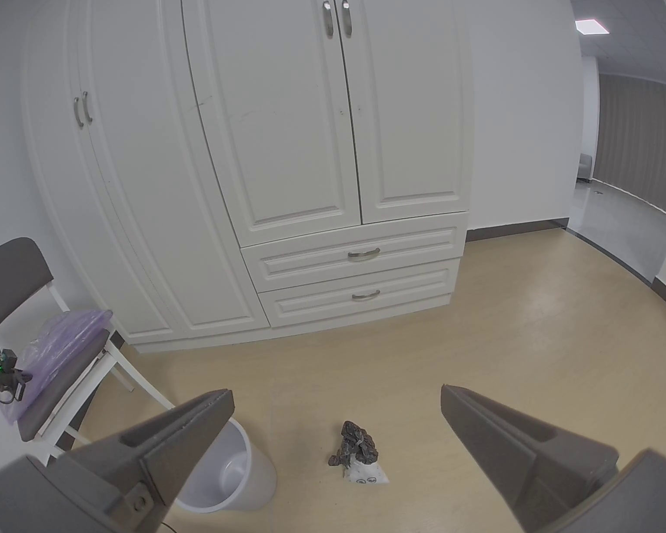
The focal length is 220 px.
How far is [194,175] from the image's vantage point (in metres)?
0.567

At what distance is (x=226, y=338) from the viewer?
90.8cm

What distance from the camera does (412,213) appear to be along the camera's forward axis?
71.4cm

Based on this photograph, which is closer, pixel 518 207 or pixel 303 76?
pixel 303 76

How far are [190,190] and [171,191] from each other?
66mm

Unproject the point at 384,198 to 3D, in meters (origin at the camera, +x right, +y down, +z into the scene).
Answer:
(0.162, -0.211, 0.683)

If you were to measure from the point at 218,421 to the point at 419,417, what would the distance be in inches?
27.62

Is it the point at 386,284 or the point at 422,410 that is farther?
the point at 386,284

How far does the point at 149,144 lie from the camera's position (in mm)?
495

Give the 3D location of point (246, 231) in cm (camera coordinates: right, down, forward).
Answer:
(-27.0, -11.1, 67.7)

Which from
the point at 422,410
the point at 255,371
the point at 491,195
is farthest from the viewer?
the point at 491,195

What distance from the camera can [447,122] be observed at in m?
0.573

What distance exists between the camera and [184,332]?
85.4 cm

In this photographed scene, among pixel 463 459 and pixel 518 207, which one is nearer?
pixel 463 459

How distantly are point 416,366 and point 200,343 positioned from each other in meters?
0.926

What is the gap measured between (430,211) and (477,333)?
0.532m

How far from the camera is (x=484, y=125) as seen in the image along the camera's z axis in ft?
3.462

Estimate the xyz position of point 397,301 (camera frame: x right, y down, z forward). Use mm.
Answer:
(265, 141, 900)

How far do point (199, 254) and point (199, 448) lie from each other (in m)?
0.755

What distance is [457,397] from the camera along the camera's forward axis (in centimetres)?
7.5

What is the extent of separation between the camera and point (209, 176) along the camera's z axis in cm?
57.7

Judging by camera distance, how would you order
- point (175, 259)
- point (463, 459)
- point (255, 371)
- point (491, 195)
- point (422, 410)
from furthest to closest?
point (491, 195)
point (255, 371)
point (175, 259)
point (422, 410)
point (463, 459)

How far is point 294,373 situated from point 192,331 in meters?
0.487
